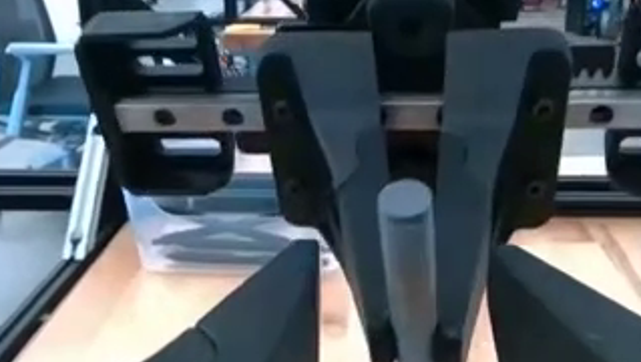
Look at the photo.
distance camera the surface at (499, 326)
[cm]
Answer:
10.2 cm
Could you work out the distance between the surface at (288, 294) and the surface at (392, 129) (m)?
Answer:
0.087 m
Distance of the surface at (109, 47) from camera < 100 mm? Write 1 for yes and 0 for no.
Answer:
0
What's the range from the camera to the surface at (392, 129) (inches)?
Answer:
6.3 in
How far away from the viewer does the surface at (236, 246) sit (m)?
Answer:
0.576 m
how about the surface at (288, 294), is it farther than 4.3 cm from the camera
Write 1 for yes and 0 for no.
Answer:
1
